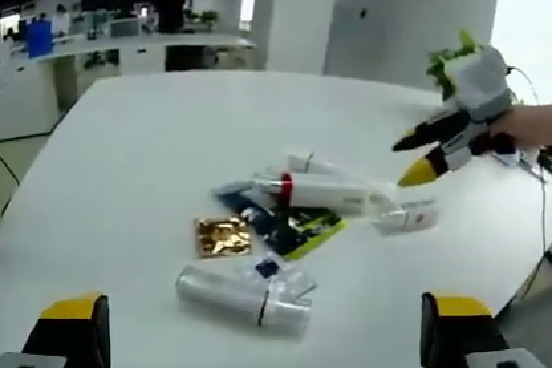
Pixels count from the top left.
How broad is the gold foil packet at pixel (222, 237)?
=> 6.4 cm
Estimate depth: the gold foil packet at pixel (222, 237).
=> 32.2 cm
